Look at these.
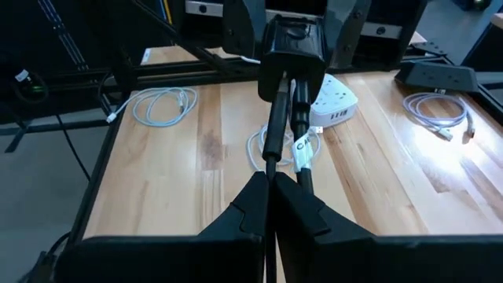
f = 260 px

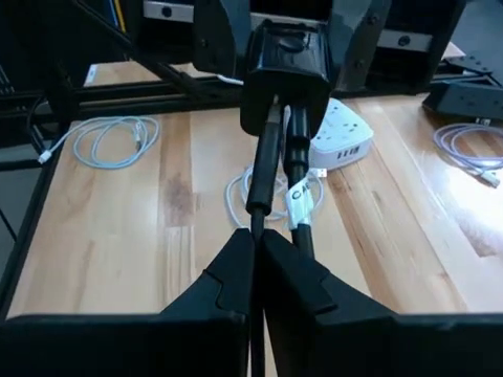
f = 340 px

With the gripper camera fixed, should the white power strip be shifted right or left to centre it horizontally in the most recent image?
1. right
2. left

2. left

